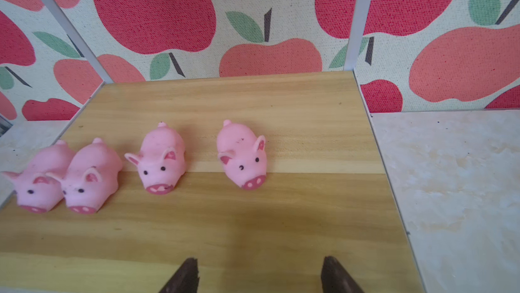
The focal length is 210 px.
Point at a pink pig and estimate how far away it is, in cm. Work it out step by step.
Location: (240, 148)
Edge pixels: (239, 123), (244, 189)
Size in pixels = sqrt((244 - 239)^2 + (189 - 123)^2) = 66 px
Real size: about 4.4 cm
Distance = focal length * real size / size in pixels = 210 * 4.4 / 66 = 14.0 cm
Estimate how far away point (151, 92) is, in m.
0.23
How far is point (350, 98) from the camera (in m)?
0.19
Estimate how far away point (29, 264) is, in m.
0.13
